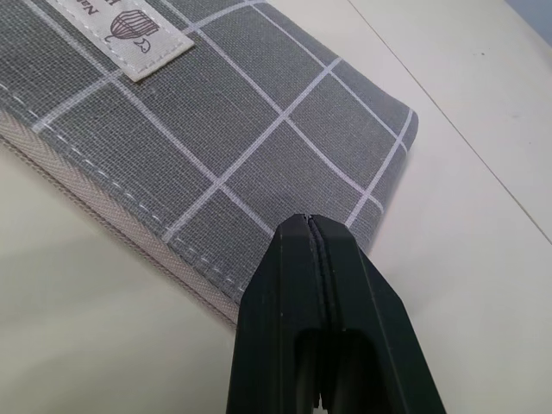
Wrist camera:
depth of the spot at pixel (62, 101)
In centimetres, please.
Estimated at 9 cm.
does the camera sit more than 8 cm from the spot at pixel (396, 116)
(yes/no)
yes
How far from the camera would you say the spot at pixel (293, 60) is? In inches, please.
About 5 in.
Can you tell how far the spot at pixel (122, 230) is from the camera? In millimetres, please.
It's 91 mm away.
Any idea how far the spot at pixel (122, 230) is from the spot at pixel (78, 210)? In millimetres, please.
approx 13 mm
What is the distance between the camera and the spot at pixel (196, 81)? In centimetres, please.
Depth: 11 cm.
